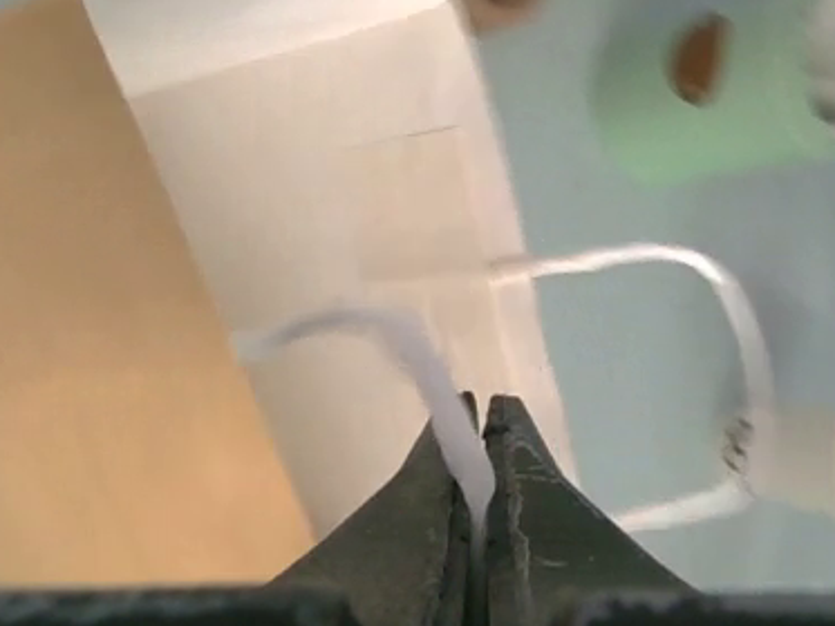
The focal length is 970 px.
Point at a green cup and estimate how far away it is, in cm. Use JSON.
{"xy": [701, 92], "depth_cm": 56.9}
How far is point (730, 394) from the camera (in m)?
0.728
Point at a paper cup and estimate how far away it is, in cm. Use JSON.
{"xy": [827, 468], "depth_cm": 62.7}
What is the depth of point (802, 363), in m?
0.793
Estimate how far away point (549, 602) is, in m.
0.072
